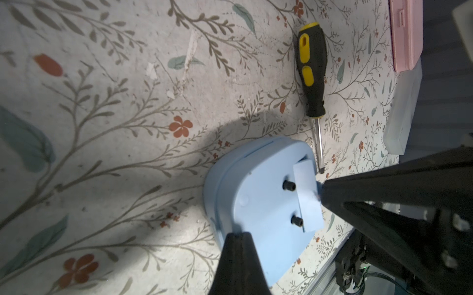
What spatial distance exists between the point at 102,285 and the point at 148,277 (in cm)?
2.3

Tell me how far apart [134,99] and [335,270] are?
35.1 cm

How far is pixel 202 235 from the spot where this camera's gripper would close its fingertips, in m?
0.038

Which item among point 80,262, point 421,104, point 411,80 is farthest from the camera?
point 421,104

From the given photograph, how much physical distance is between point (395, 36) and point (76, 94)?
0.479 m

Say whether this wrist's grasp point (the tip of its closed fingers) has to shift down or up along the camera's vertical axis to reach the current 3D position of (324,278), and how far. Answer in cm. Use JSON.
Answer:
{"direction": "down", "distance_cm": 13.3}

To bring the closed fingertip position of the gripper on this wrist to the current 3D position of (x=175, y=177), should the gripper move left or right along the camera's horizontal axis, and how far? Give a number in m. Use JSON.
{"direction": "left", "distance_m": 0.039}

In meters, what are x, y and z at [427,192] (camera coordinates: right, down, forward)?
(0.091, 0.020, 0.079)

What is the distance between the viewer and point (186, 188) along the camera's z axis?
0.367 ft

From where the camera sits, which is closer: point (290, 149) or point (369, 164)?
point (290, 149)

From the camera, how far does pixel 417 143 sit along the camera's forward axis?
0.439m

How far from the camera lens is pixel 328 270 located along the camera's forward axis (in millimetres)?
252

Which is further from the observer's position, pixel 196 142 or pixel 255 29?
pixel 255 29

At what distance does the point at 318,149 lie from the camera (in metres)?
0.201

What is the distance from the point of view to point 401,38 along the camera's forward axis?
310mm

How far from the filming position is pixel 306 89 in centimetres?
16.9

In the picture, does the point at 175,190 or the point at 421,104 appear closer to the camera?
the point at 175,190

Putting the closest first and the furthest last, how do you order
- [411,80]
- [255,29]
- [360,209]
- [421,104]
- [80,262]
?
[80,262] < [360,209] < [255,29] < [411,80] < [421,104]

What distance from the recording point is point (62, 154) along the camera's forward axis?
76mm

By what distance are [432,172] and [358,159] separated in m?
0.229

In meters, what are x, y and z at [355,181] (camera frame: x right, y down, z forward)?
(0.075, 0.020, 0.105)

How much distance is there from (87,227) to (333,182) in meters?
0.147

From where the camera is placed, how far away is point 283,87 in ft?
0.520

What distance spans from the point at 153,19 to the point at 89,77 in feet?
0.148

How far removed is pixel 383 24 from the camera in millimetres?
293

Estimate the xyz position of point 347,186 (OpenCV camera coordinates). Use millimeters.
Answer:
(72, 24, 107)

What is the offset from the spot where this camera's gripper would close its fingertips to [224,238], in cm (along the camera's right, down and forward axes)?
(-0.7, 0.2, 0.6)
